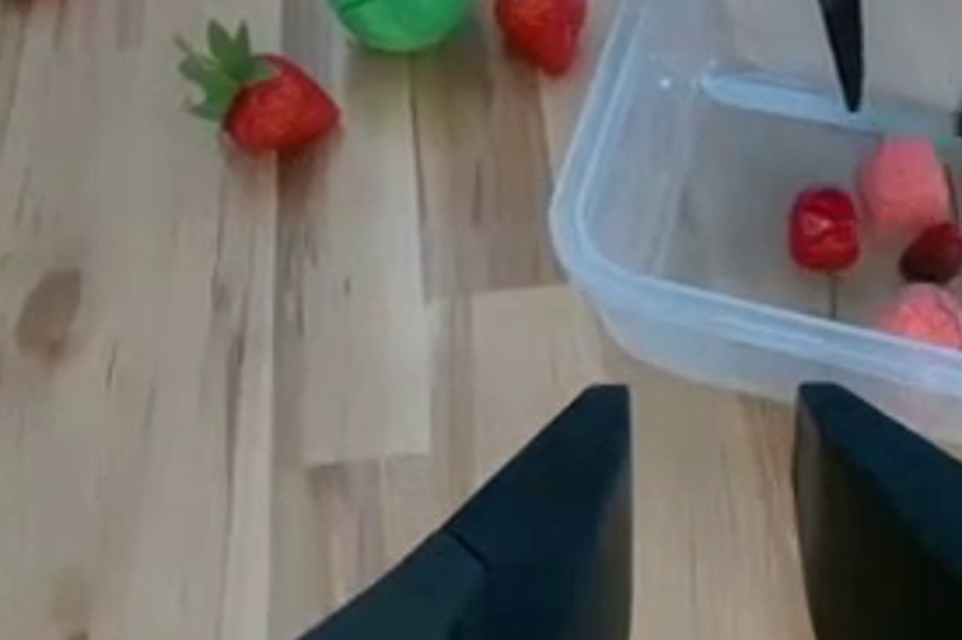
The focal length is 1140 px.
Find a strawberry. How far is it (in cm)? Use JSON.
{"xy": [274, 110], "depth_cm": 35.3}
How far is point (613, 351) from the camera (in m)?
0.333
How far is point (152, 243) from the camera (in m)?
0.346
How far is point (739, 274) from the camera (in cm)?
34.9
